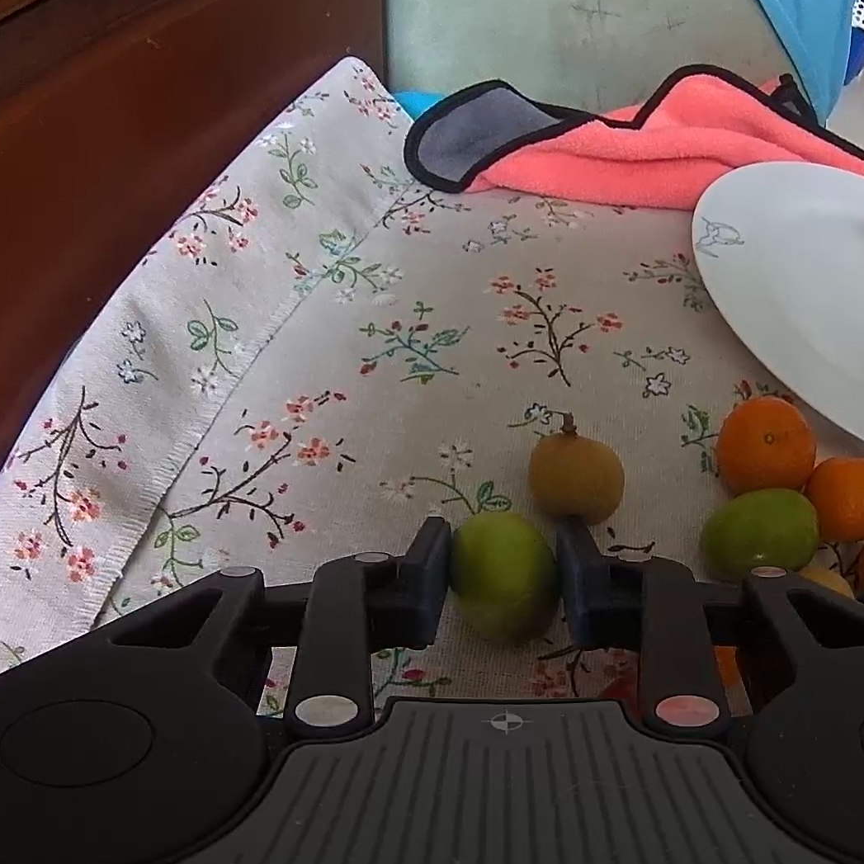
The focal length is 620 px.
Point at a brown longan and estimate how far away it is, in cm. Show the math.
Pixel: (576, 477)
Edge pixels: (534, 447), (615, 511)
Size in the image = √((615 − 534)² + (511 − 447)²) = 103 px
Physical size ≈ 3.0 cm
Distance = focal length × physical size ÷ size in the image = 620 × 3.0 ÷ 103 = 18.1 cm
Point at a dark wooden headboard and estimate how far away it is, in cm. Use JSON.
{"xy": [53, 84], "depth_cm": 13.9}
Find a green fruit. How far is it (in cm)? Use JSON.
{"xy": [506, 575], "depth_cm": 13.3}
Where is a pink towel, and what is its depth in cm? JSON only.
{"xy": [672, 151], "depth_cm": 29.4}
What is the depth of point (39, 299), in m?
0.161
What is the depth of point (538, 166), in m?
0.287
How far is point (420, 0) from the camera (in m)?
0.364
